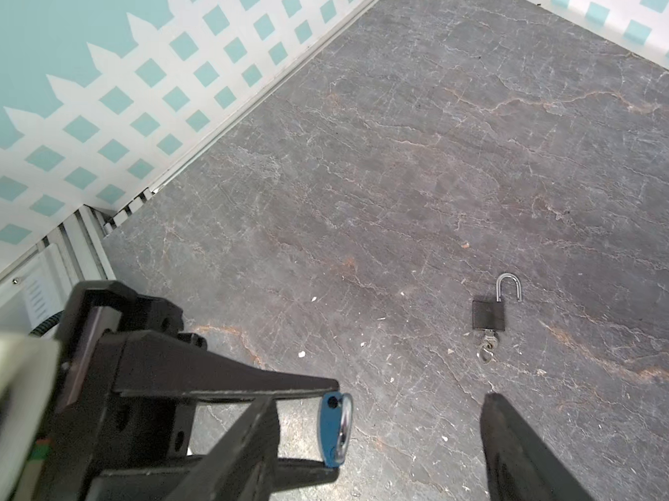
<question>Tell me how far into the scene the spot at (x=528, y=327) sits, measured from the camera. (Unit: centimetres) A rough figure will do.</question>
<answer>32 cm</answer>
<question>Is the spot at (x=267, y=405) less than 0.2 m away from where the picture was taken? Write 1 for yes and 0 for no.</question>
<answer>1</answer>
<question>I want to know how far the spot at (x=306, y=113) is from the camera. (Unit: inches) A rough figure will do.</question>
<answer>20 in</answer>
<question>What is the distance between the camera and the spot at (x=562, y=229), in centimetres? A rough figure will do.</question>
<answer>34 cm</answer>
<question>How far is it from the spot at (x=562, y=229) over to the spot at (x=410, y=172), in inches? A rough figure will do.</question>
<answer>8 in</answer>
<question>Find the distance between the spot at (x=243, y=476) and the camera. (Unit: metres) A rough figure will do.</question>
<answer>0.08 m</answer>
